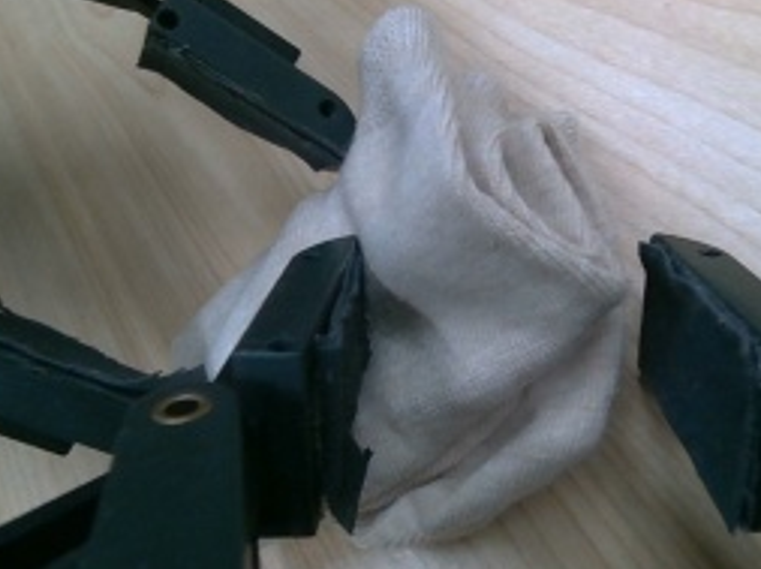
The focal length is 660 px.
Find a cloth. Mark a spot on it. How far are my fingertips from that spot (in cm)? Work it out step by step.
Where the fingertips would meet: at (498, 294), depth ≈ 11.2 cm
Cloth: at (458, 194), depth ≈ 7.5 cm
Forward = object depth - fingertip depth = 7.5 - 11.2 = -3.7 cm
Right of the fingertips ≈ -0.8 cm
Down from the fingertips ≈ -1.4 cm
Distance = √(forward² + right² + down²) = √((-3.7)² + (-0.8)² + (-1.4)²) = 4.0 cm
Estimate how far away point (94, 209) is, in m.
0.170
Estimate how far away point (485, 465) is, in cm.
8.7
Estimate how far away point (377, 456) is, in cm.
8.5
